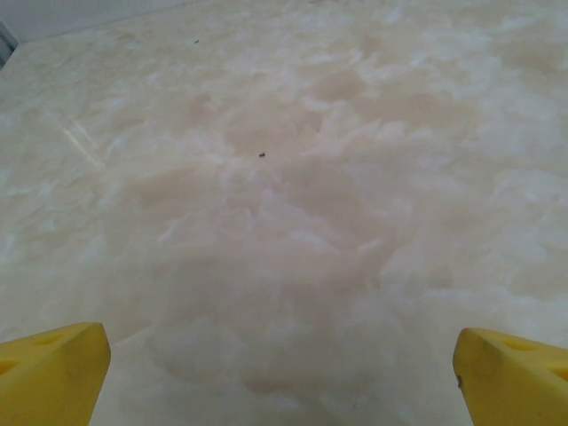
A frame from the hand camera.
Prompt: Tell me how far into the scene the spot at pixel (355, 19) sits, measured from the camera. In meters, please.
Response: 0.308 meters

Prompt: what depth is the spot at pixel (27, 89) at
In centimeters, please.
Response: 35.1 centimeters

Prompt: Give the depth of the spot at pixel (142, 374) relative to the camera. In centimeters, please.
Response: 16.6 centimeters

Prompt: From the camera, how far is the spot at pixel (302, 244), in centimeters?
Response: 19.0 centimeters

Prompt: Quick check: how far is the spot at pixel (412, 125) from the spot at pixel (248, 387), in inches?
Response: 7.1 inches

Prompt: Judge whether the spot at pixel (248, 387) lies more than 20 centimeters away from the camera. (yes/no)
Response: no

